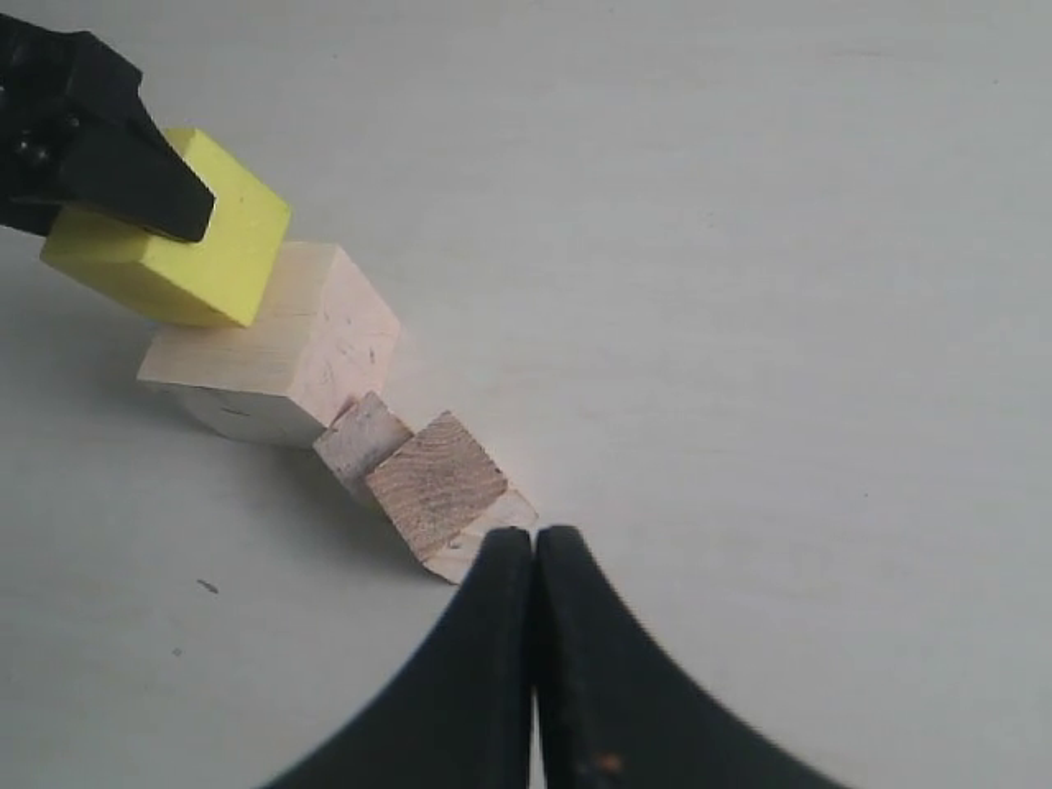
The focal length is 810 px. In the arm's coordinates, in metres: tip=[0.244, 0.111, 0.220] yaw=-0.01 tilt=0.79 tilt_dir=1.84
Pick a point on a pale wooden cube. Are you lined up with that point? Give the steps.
Pale wooden cube: pixel (272, 382)
Going straight down, the gripper lands at: (669, 664)
Error right in the image ~ -0.159 m
Error up in the image ~ 0.111 m
Image right, in the arm's axes = (cos(yaw), sin(yaw)) = (cos(-0.01), sin(-0.01)) = (1.000, -0.010)
Image up, in the arm's axes = (-sin(yaw), cos(yaw)) = (0.010, 1.000)
Move = error right * image right + error up * image up = -0.159 * (1.000, -0.010) + 0.111 * (0.010, 1.000) = (-0.158, 0.113) m
New position = tip + move = (0.244, 0.111) + (-0.158, 0.113) = (0.086, 0.224) m
Length of the move = sqrt((-0.158)**2 + 0.113**2) = 0.194 m
Lined up (within 0.02 m)? 0.194 >= 0.02, so no
